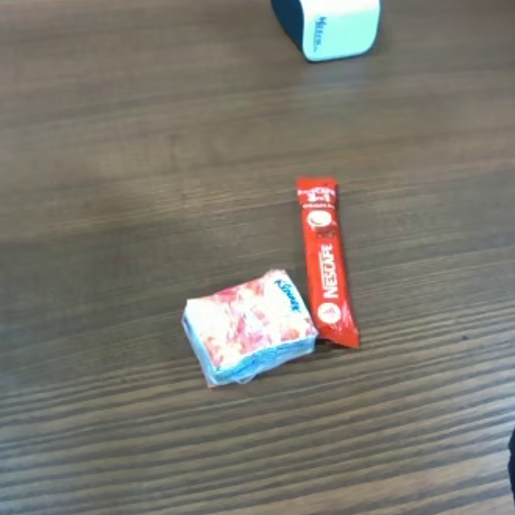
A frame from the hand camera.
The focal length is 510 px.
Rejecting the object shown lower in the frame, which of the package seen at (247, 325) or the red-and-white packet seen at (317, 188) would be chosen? The red-and-white packet.
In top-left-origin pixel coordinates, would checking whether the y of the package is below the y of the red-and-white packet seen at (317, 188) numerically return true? No.
